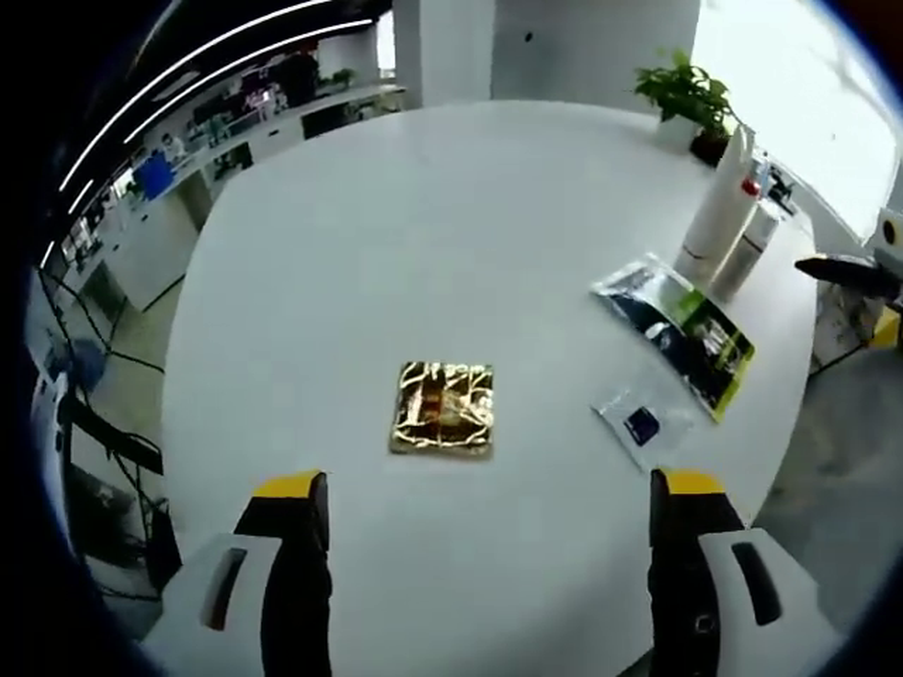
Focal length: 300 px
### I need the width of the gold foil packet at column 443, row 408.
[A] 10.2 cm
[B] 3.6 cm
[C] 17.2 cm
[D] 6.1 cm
D

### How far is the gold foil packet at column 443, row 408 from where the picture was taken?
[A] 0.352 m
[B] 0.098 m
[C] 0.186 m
C

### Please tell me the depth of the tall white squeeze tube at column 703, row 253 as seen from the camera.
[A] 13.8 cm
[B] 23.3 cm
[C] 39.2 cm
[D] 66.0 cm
B

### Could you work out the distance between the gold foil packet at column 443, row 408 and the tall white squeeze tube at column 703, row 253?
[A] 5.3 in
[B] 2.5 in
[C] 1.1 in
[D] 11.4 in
D

